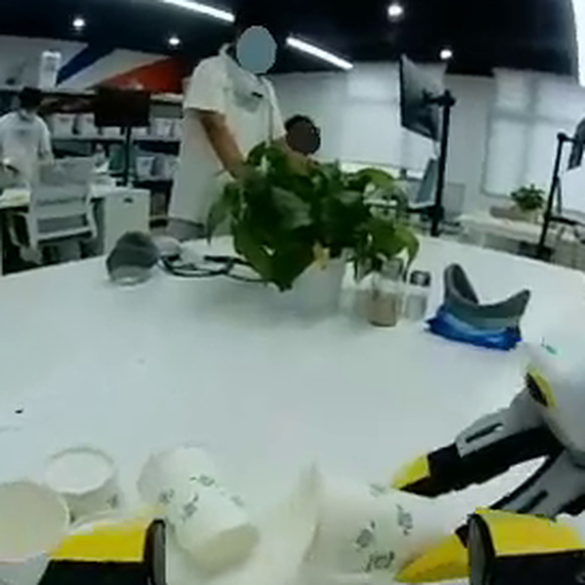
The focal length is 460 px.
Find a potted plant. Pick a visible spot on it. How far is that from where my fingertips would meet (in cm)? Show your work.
Where the fingertips would meet: at (304, 481), depth ~ 12.4 cm
Potted plant: at (300, 216), depth ~ 73.8 cm
Forward = object depth - fingertip depth = 73.8 - 12.4 = 61.4 cm
Right of the fingertips ~ -2.0 cm
Down from the fingertips ~ -19.8 cm
Distance = sqrt(forward**2 + right**2 + down**2) = sqrt(61.4**2 + (-2.0)**2 + (-19.8)**2) = 64.5 cm
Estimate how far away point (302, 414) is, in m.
0.53
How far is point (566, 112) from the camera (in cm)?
473.6
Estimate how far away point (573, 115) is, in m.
4.70
